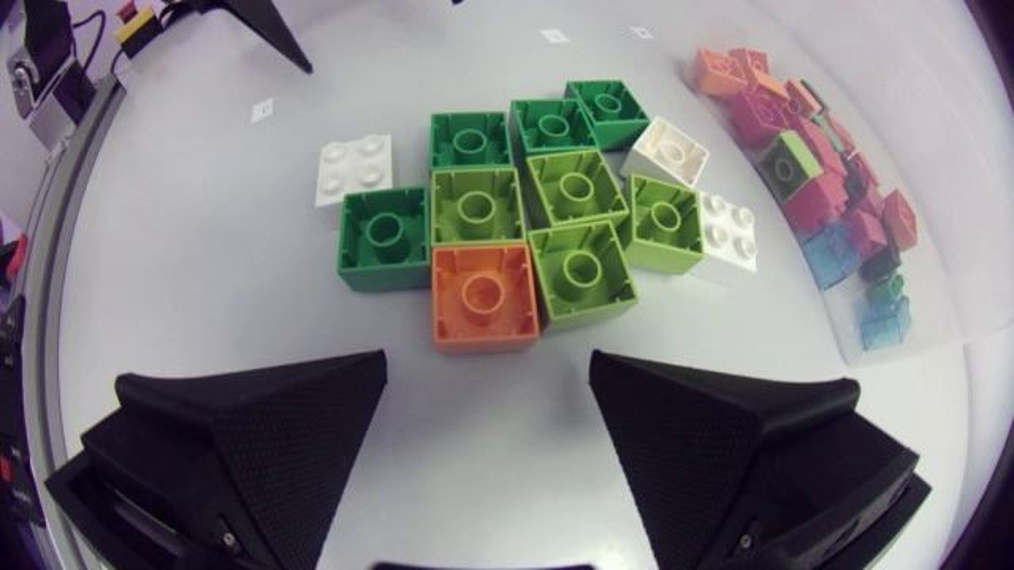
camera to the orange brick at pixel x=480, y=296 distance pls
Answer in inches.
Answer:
Its depth is about 4.6 in.
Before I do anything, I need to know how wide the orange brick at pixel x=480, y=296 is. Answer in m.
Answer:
Close to 0.032 m.
